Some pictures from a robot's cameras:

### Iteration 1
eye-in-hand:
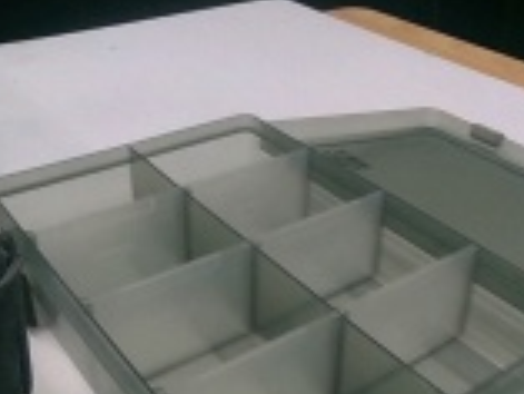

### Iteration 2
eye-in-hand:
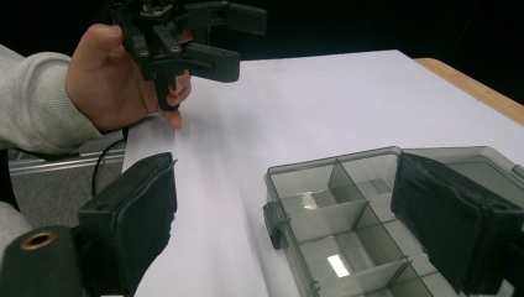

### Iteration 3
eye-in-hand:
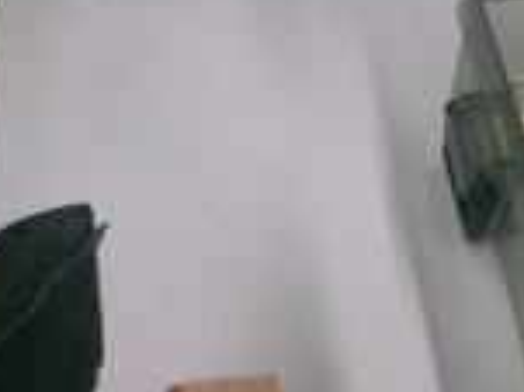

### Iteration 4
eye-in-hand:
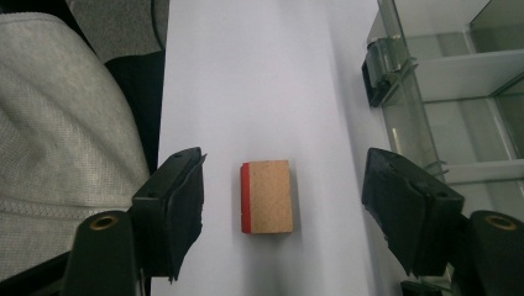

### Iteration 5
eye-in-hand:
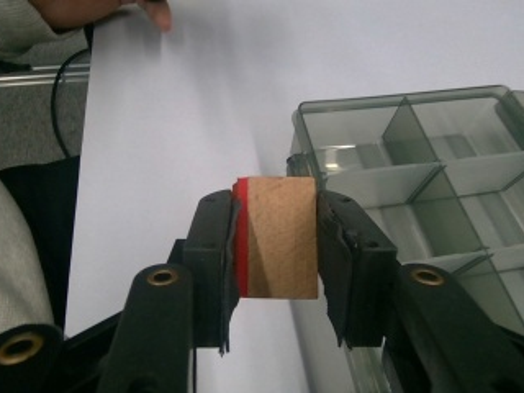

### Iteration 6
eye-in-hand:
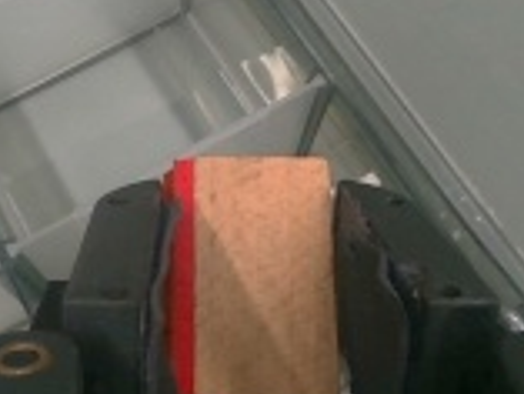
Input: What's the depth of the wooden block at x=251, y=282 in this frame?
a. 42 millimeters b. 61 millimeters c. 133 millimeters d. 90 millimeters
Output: d.
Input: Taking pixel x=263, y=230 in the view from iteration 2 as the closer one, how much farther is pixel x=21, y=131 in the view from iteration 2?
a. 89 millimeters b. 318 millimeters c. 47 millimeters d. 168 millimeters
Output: c.
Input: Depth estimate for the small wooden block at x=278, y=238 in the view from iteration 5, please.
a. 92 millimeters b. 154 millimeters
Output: a.
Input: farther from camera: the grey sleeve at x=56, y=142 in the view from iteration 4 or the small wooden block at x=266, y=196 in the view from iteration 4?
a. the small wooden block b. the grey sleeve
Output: b.
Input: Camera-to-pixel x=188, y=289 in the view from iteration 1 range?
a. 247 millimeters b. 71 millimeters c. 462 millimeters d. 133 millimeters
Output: a.
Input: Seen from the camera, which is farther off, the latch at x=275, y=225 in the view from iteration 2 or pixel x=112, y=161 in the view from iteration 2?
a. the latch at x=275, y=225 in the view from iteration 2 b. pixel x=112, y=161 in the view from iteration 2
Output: b.
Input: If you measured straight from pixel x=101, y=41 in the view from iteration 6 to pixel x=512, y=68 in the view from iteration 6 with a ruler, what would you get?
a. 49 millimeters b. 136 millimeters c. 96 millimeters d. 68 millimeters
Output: c.
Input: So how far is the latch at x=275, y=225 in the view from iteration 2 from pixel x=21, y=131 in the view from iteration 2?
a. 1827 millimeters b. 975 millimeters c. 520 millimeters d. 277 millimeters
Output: d.
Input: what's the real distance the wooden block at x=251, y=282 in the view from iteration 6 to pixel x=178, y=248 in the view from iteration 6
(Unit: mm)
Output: 10 millimeters.
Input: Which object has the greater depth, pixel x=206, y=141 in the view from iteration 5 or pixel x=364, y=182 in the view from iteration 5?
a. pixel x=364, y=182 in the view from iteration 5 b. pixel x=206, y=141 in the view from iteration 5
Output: b.
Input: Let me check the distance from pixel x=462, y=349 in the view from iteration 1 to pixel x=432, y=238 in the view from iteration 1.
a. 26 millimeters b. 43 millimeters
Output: b.
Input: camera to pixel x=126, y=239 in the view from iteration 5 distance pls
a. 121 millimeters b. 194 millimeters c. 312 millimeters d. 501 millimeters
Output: b.
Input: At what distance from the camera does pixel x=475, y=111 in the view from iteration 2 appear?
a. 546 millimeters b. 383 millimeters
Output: b.
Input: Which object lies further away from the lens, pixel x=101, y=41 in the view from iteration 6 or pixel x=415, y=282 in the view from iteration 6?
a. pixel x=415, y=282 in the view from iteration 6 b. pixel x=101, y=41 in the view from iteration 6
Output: b.
